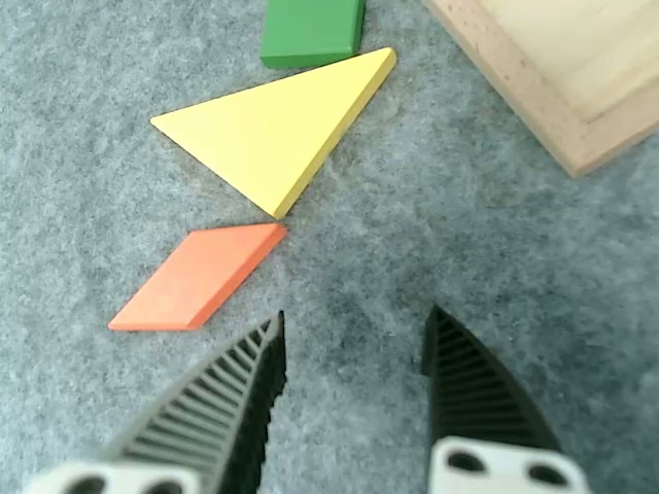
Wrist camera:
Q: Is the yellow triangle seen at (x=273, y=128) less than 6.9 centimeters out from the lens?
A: No
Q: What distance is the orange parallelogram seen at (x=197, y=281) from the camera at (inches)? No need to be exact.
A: About 6 inches from the camera.
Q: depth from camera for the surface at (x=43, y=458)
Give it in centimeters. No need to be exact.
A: About 18 centimeters.
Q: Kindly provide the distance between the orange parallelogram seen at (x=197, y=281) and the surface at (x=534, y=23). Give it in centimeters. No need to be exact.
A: Best guess: 14 centimeters.
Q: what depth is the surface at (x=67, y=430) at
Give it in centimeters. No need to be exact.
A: The surface at (x=67, y=430) sits about 18 centimeters away.
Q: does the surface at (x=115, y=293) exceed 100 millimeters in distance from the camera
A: Yes
